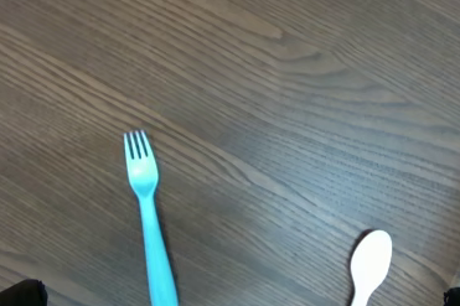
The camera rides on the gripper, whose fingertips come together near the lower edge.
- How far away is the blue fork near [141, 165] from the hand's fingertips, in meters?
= 0.266
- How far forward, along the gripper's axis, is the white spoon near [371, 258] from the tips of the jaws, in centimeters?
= 20.3
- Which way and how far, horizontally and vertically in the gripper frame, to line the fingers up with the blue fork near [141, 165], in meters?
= left 0.089, then down 0.085
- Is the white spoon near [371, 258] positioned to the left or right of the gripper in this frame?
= right
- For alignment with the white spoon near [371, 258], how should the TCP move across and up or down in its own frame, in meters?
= right 0.107, then down 0.158
